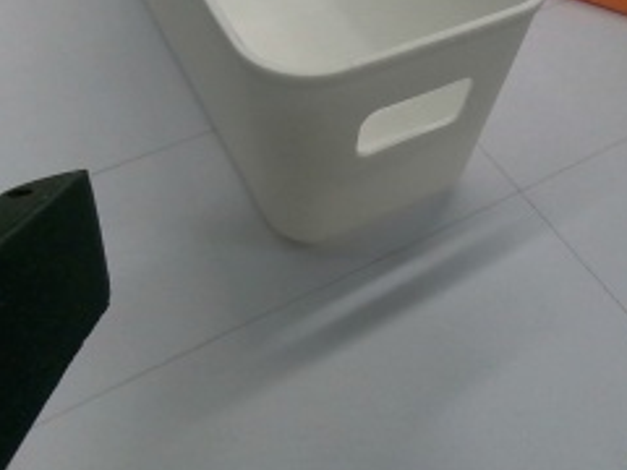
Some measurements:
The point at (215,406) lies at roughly 0.190 m from the camera.
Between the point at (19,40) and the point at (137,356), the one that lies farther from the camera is the point at (19,40).
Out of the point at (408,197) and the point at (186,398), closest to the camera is the point at (186,398).
